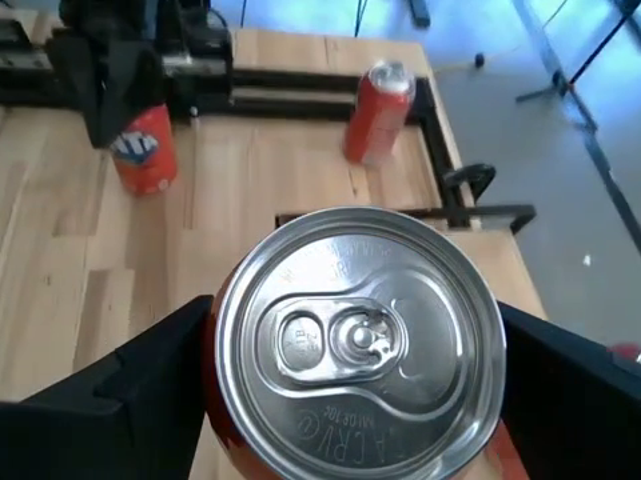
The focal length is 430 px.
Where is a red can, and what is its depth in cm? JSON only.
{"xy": [142, 147], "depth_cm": 42.1}
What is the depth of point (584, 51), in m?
2.238
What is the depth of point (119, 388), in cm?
6.2
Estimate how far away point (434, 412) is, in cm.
8.0
